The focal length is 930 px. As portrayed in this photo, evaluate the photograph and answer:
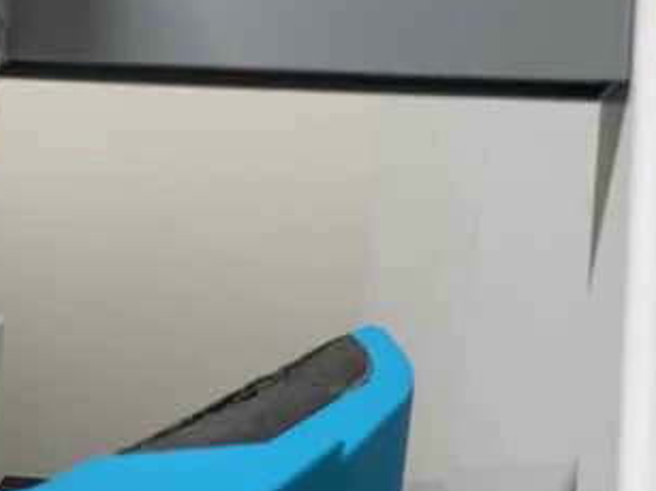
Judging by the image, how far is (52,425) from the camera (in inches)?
32.69

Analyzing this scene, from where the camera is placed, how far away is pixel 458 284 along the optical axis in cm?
36.7

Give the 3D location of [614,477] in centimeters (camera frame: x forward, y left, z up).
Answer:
(16.3, -4.8, -3.9)

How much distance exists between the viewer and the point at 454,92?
0.183 meters

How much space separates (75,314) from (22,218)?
0.097 meters

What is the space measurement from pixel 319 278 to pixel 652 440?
0.632 m

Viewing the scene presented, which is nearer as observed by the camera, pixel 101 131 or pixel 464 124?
pixel 464 124

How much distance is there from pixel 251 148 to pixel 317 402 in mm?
682

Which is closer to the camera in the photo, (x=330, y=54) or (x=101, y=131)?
(x=330, y=54)

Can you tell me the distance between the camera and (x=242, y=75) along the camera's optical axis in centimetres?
17.6

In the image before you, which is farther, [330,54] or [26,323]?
[26,323]

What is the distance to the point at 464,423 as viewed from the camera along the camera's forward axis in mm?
351

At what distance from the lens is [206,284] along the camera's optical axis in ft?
2.598

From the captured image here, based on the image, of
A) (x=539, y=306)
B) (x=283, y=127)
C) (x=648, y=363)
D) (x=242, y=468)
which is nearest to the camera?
(x=242, y=468)

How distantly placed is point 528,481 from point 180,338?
21.53 inches

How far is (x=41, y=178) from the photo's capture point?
30.87 inches

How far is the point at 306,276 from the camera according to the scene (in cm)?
78.7

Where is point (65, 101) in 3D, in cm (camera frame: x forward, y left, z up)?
(77.2, 22.3, 12.3)

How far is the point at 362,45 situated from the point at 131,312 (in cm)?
66.2

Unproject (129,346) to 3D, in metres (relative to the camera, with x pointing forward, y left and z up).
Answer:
(0.809, 0.175, -0.090)

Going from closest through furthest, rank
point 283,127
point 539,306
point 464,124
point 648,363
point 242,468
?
point 242,468
point 648,363
point 539,306
point 464,124
point 283,127

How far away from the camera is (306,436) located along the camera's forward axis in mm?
88

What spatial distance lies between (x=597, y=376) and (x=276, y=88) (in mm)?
80
